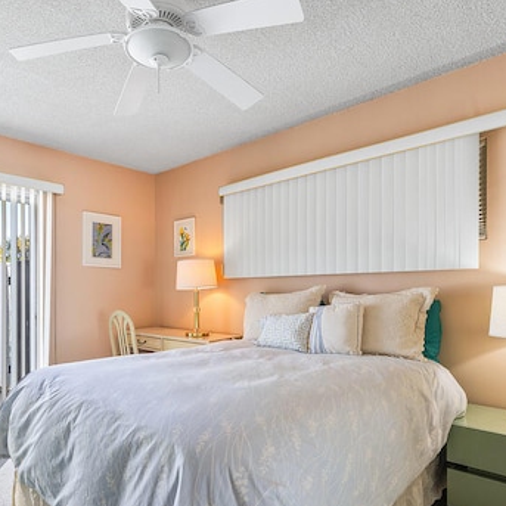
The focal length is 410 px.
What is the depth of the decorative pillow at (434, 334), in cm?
246.3
